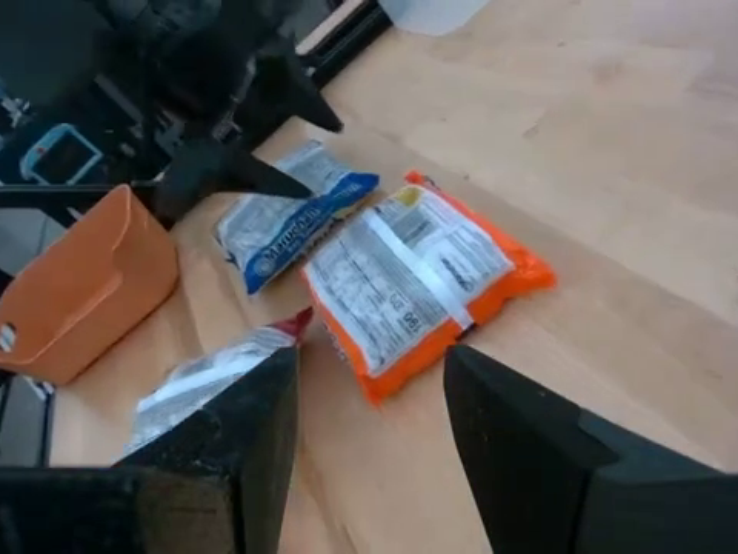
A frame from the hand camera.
Q1. What direction, left or right, puts the gripper in line with the blue-white packet at (269, 228)?
A1. Left

Q2. What's the approach distance from the fingertips to the blue-white packet at (269, 228)?
A2. 27.7 centimeters

